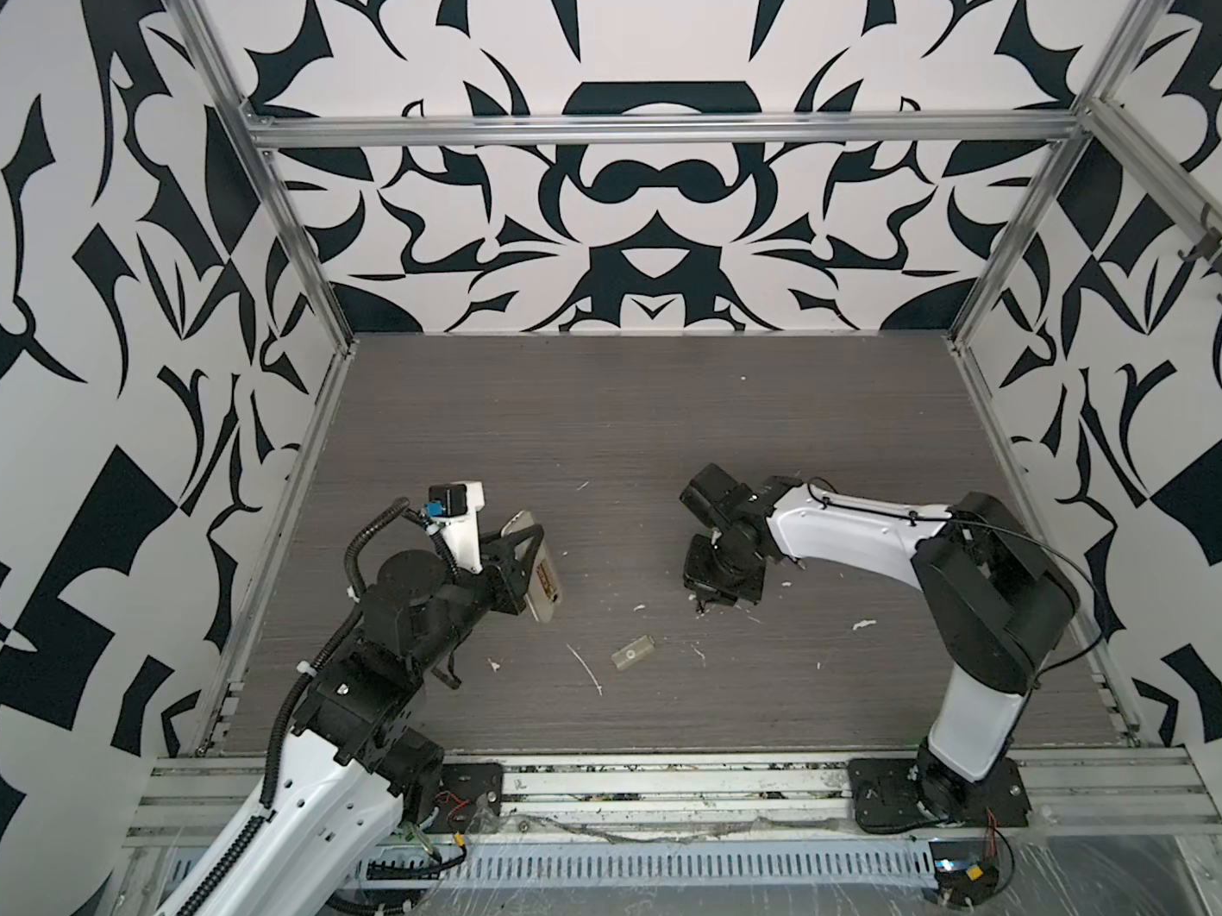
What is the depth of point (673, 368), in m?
1.24
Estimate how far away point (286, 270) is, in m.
1.09
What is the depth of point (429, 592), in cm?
55.3
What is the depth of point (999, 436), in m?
1.15
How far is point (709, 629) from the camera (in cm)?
88.7
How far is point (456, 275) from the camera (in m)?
1.17
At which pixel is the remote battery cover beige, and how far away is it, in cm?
(643, 646), 86.6 cm
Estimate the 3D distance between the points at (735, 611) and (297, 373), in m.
0.82
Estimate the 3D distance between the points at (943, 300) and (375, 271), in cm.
103.9
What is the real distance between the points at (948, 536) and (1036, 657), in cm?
10.1
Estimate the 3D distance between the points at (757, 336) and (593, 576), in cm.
58.8
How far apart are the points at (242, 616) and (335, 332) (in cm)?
52.4
